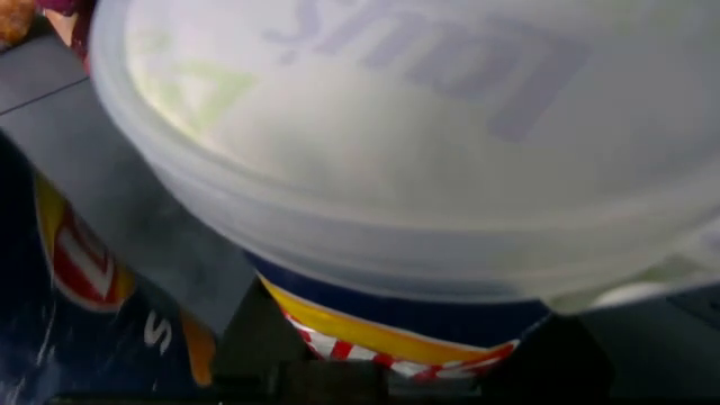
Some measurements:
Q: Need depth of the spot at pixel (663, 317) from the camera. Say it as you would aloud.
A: two hundred eighteen millimetres
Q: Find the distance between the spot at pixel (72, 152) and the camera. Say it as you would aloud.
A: three hundred forty-three millimetres
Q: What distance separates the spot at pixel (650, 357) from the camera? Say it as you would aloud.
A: two hundred six millimetres
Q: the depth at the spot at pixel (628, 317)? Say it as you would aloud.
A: two hundred eighteen millimetres
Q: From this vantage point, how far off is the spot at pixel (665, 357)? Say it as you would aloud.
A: two hundred five millimetres
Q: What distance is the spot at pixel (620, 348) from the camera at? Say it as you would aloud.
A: two hundred nine millimetres
